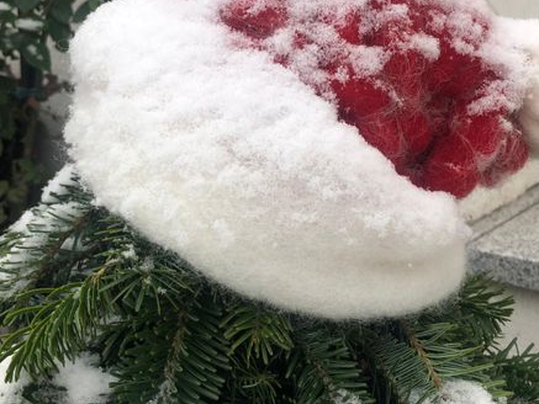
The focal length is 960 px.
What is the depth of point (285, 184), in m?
0.50
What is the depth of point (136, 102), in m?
0.53
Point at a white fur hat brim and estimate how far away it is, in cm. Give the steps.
Position in the image: (250, 169)
Endpoints: (73, 43), (439, 298)
Size in pixels = √((439 - 73)² + (298 - 43)²) = 446 px
Physical size ≈ 24.1 cm
Depth = focal length × physical size / size in pixels = 960 × 24.1 / 446 = 51.9 cm
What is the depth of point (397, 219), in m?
0.52
